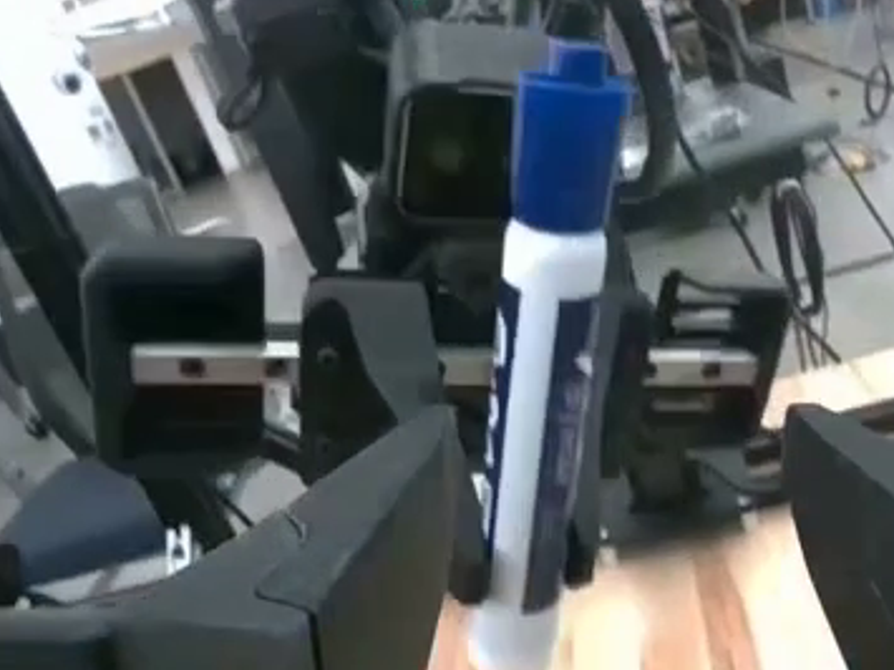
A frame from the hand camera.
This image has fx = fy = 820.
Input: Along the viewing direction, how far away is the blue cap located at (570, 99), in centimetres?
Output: 11.9
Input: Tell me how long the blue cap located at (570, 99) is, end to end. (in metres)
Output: 0.028
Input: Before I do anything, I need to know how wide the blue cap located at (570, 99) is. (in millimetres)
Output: 16
